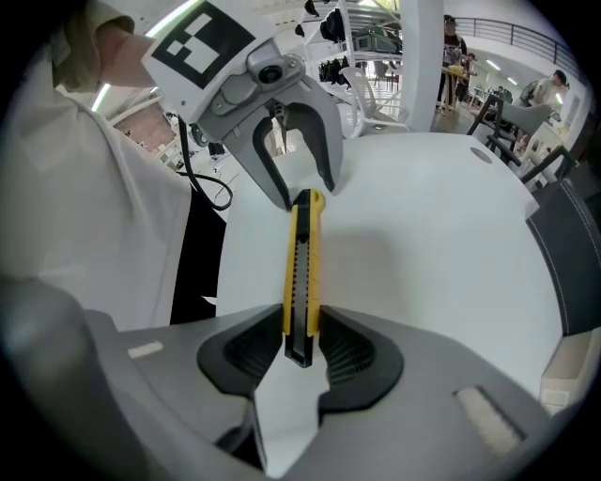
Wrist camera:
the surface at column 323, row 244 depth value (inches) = 5.4
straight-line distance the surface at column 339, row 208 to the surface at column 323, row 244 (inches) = 1.9
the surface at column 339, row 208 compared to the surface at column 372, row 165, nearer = surface at column 339, row 208
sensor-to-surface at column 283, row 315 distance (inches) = 3.9
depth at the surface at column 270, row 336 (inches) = 3.2
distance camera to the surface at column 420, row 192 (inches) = 5.7
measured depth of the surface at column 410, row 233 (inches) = 4.9
